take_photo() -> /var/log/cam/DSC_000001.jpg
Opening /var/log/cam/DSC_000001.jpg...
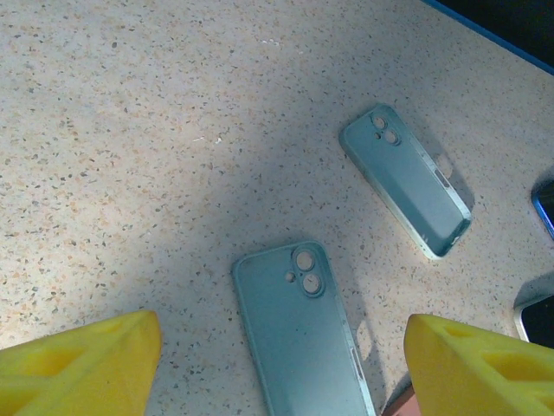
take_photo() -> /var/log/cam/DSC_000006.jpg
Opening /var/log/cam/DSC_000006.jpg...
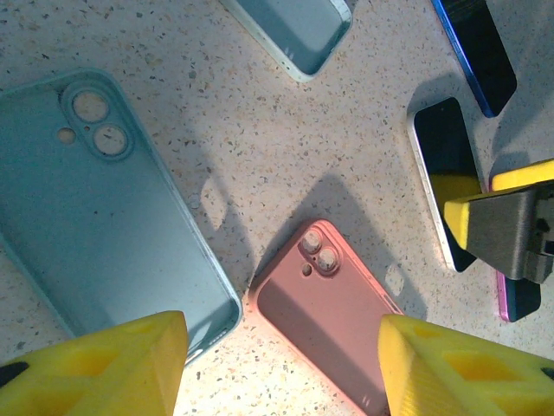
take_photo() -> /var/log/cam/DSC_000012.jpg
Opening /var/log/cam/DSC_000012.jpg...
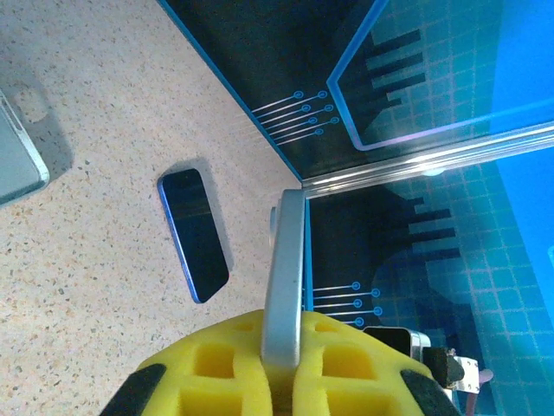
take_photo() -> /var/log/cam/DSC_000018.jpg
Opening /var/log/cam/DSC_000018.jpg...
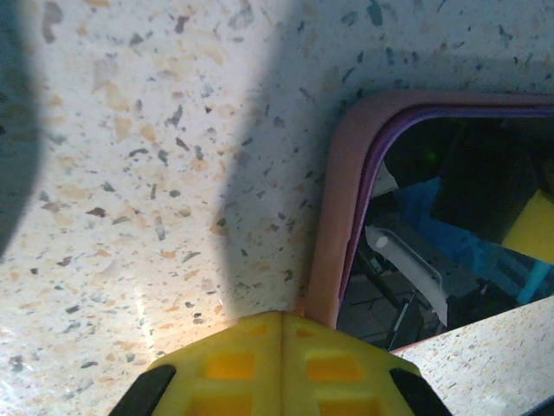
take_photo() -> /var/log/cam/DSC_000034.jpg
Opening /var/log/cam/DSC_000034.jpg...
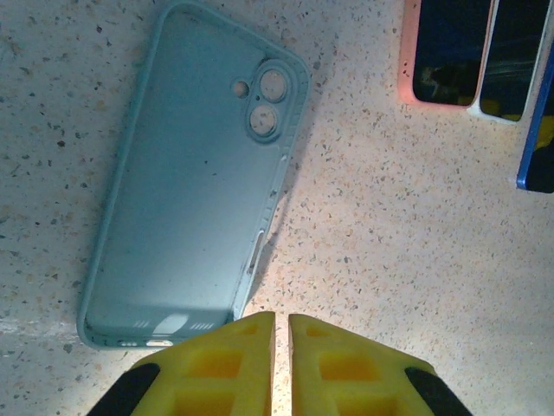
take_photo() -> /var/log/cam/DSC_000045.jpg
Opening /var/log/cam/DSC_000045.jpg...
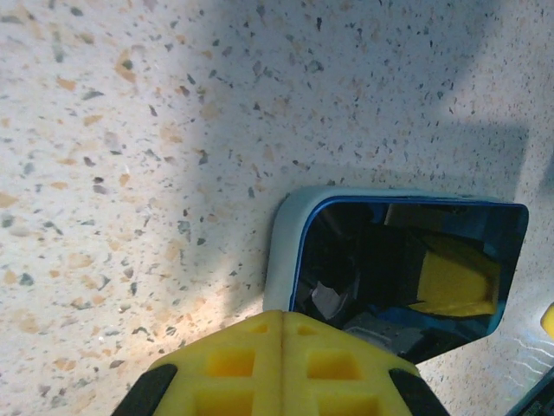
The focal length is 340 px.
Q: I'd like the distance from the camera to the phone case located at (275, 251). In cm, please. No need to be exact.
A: 10 cm
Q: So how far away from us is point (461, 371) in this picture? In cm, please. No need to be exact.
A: 21 cm
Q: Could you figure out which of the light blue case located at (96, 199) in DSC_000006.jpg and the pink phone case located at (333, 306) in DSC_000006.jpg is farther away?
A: The pink phone case
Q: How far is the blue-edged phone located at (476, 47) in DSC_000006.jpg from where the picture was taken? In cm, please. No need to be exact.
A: 32 cm
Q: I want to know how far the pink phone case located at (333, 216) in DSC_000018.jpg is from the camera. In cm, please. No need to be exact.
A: 7 cm
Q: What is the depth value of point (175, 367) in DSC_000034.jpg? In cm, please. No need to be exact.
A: 6 cm
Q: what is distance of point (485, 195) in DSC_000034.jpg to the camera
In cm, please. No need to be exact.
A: 29 cm
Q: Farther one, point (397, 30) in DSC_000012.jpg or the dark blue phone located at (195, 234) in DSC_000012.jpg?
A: Point (397, 30) in DSC_000012.jpg
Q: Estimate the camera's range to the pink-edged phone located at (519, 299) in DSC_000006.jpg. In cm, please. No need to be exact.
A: 34 cm
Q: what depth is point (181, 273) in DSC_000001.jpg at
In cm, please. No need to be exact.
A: 23 cm
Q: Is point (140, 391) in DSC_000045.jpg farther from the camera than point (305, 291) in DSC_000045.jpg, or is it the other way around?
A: Point (305, 291) in DSC_000045.jpg
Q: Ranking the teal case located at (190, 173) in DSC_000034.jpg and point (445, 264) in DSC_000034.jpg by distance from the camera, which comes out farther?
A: Point (445, 264) in DSC_000034.jpg
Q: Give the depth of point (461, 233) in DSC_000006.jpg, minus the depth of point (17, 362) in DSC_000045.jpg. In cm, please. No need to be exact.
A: 17 cm
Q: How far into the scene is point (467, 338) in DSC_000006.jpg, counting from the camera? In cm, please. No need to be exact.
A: 7 cm
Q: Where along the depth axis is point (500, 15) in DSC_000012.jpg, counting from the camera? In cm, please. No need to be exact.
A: 48 cm
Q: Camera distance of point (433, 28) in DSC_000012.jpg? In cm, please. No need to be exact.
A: 50 cm
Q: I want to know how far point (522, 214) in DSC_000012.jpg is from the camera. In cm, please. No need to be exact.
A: 64 cm
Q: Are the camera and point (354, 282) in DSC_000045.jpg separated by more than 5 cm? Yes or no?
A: Yes
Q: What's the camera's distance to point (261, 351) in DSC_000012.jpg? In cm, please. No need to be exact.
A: 7 cm
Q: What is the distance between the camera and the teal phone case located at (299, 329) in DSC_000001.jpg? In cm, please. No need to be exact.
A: 24 cm
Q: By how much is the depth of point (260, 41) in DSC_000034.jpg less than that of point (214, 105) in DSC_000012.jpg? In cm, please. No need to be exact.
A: 34 cm
